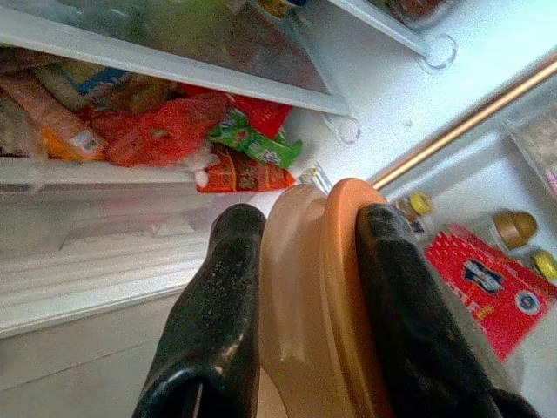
Input: I need to know which of the spot at (x=39, y=288) and the spot at (x=32, y=133) is farther from the camera. Format: JSON
Output: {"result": "spot at (x=39, y=288)"}
Input: Give me the range from the camera to the spot at (x=45, y=145). In centimeters, please. Format: JSON
Output: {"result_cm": 45.6}
Input: Given 100 cm, is the spot at (x=453, y=104) nearer the camera than that? Format: JSON
Output: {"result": true}
Input: Tell me the distance between the spot at (x=32, y=133) and the spot at (x=39, y=288). In centimeters, please. Format: JSON
Output: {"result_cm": 32.9}
Input: Camera distance of the spot at (x=170, y=167)? In centimeters, please. Format: JSON
Output: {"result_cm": 58.0}
Input: Can you tell how far the spot at (x=380, y=290) is from the camera? In centimeters, please. Format: JSON
Output: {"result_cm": 6.6}
Input: Depth of the spot at (x=457, y=266) from the viewer? In centimeters, please. Format: JSON
Output: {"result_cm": 43.7}
